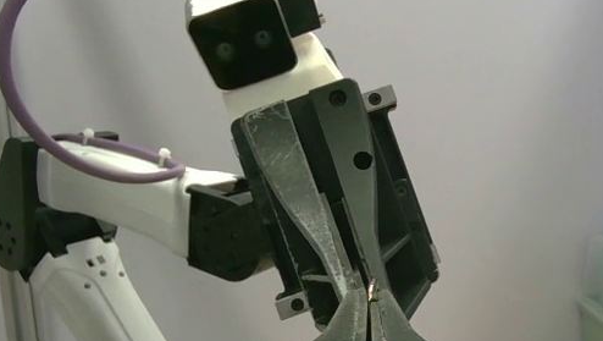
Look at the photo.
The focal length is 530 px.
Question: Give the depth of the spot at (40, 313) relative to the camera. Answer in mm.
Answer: 747

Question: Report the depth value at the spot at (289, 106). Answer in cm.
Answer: 23.9

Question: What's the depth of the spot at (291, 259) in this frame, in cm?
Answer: 24.9

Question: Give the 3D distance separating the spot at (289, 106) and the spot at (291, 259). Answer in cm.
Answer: 7.0

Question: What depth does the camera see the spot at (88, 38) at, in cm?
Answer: 73.5

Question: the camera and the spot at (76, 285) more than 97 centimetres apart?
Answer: No

